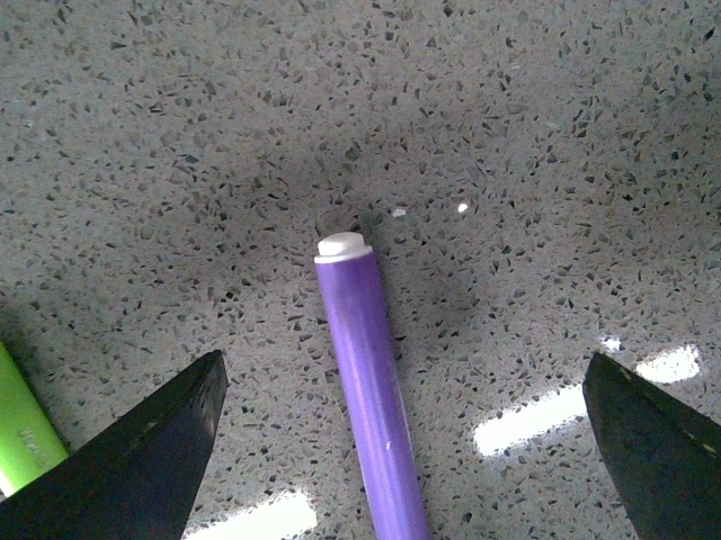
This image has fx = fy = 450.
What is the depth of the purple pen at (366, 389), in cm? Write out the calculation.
Physical size ≈ 1.5 cm
Edge pixels: (345, 394), (398, 382)
Size in pixels = √((398 − 345)² + (394 − 382)²) = 54 px
Distance from the camera = focal length × physical size / size in pixels = 450 × 1.5 / 54 = 12.5 cm
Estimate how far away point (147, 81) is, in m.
0.116
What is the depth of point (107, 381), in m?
0.128
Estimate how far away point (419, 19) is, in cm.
11.7
